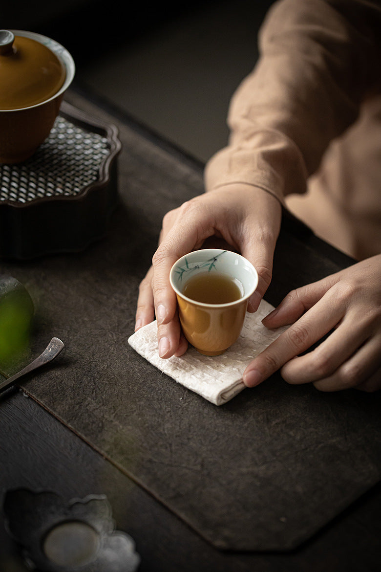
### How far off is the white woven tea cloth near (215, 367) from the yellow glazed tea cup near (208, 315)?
The yellow glazed tea cup near (208, 315) and the white woven tea cloth near (215, 367) sit about 5.2 centimeters from each other.

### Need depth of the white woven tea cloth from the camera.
The range from the camera to the white woven tea cloth is 54.8 centimeters.

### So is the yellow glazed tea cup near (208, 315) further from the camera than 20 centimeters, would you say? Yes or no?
yes

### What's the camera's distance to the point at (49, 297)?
In this image, the depth of the point at (49, 297) is roughly 60.8 centimeters.

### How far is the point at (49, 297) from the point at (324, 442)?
As the crow flies, the point at (49, 297) to the point at (324, 442) is 24.5 centimeters.

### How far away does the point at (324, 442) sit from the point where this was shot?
As far as I can tell, the point at (324, 442) is 52.1 centimeters from the camera.

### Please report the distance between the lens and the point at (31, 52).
From the lens, the point at (31, 52) is about 57.4 centimeters away.

